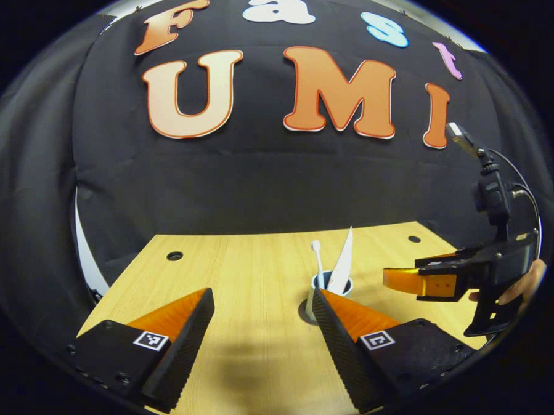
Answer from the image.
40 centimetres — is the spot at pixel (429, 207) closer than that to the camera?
No.
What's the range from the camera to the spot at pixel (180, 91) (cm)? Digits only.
35.7
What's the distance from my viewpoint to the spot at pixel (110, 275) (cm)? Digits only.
46.8
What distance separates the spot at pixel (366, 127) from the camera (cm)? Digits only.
44.7
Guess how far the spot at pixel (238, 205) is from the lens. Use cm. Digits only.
50.8
